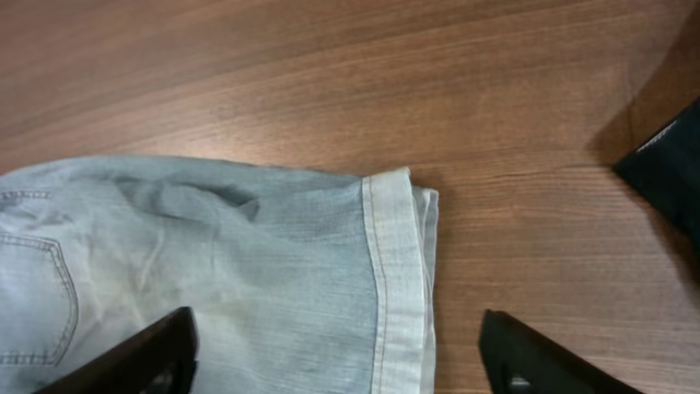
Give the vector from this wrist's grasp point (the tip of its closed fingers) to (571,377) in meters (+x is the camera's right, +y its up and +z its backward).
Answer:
(0.039, 0.004, 0.035)

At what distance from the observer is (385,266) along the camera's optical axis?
0.252 metres

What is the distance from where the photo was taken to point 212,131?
1.028ft

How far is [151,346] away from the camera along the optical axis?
0.235ft

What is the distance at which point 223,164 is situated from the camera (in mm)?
309

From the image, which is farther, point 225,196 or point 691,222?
point 225,196

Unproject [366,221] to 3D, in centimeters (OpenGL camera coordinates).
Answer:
(1.4, -1.8, -24.4)

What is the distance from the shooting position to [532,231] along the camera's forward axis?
0.247 m

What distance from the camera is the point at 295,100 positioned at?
0.961ft

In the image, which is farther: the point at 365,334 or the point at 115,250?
the point at 115,250

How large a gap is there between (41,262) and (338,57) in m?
0.339

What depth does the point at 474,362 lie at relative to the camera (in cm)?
25.7

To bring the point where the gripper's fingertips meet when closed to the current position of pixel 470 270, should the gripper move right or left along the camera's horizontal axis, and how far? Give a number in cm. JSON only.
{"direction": "right", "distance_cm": 9.1}

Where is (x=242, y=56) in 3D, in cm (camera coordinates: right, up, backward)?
(-9.0, 12.1, -30.6)

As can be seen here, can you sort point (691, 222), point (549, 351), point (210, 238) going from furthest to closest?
point (210, 238) > point (691, 222) > point (549, 351)

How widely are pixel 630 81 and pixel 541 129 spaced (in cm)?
6.1

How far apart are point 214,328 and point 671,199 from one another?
0.347 m

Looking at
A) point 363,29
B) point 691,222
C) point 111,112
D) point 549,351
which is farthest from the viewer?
point 111,112

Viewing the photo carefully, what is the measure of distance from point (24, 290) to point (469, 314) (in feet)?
1.355

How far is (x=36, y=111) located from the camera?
369mm

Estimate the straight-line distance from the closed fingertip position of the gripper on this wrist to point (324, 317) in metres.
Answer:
0.202

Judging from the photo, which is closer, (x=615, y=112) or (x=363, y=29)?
(x=615, y=112)

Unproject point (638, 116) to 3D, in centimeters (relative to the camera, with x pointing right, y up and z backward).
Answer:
(19.2, 5.2, -23.1)

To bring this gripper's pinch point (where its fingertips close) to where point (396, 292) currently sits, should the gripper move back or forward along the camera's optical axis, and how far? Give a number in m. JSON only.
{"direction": "forward", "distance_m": 0.164}

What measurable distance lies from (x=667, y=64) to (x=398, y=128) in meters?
0.177

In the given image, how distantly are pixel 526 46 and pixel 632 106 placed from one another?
0.079 m

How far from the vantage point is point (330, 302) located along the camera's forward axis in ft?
0.933
